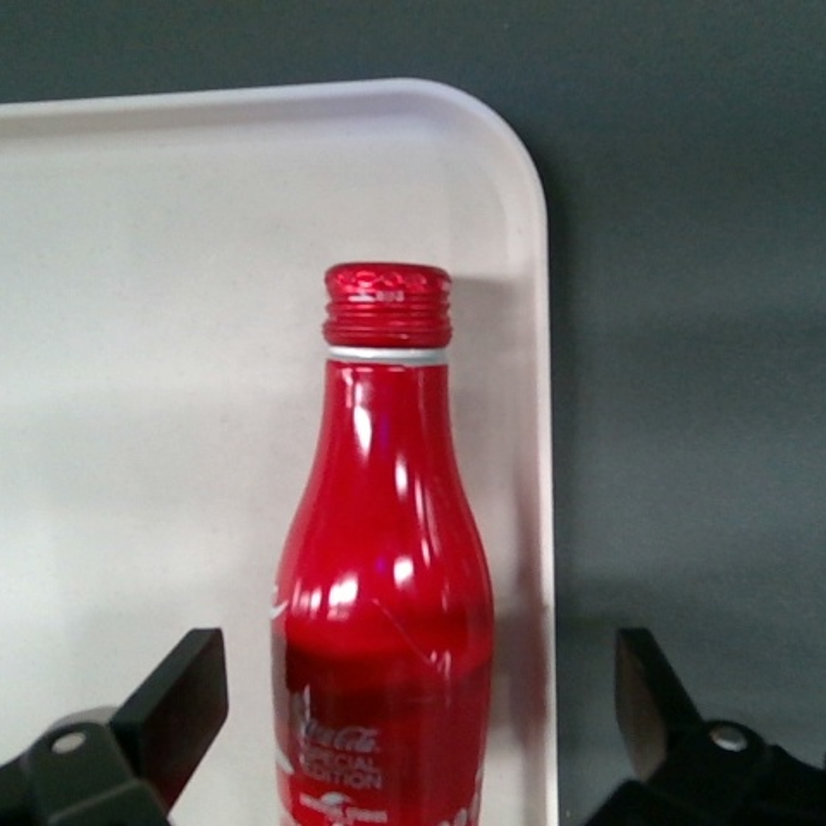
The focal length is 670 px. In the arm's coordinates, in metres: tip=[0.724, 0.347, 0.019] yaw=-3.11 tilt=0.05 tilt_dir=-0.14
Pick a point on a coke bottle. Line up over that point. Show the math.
Coke bottle: at (384, 585)
Spot straight below the gripper: (413, 641)
Error right in the image: about -0.003 m
Error up in the image: about 0.020 m
Image right, in the arm's axes = (cos(yaw), sin(yaw)) = (cos(-3.11), sin(-3.11)) = (-1.000, -0.032)
Image up, in the arm's axes = (-sin(yaw), cos(yaw)) = (0.032, -1.000)
Move = error right * image right + error up * image up = -0.003 * (-1.000, -0.032) + 0.020 * (0.032, -1.000) = (0.004, -0.020) m
Goal = tip + move = (0.724, 0.347) + (0.004, -0.020) = (0.728, 0.327) m
Distance to move = sqrt(0.004^2 + (-0.020)^2) = 0.02040 m
Lined up to begin with (within 0.02 m)? 0.02040 >= 0.02, so no
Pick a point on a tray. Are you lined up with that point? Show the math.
Tray: at (121, 362)
Spot straight below the gripper: (413, 641)
Error right in the image: about -0.085 m
Error up in the image: about 0.066 m
Image right, in the arm's axes = (cos(yaw), sin(yaw)) = (cos(-3.11), sin(-3.11)) = (-1.000, -0.032)
Image up, in the arm's axes = (-sin(yaw), cos(yaw)) = (0.032, -1.000)
Move = error right * image right + error up * image up = -0.085 * (-1.000, -0.032) + 0.066 * (0.032, -1.000) = (0.087, -0.063) m
Goal = tip + move = (0.724, 0.347) + (0.087, -0.063) = (0.811, 0.284) m
Distance to move = sqrt(0.087^2 + (-0.063)^2) = 0.107 m
Lined up (within 0.02 m)? 0.107 >= 0.02, so no
